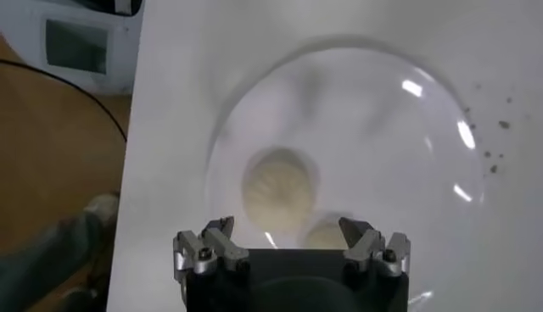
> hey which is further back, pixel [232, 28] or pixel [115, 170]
Pixel [115, 170].
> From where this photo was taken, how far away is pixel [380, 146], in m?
0.329 m.
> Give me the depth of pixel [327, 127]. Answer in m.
0.321 m.
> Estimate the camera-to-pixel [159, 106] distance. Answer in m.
0.316 m.
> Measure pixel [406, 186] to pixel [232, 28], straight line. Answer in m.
0.278 m.
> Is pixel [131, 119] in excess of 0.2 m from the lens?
Yes.
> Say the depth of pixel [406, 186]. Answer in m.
0.335 m.
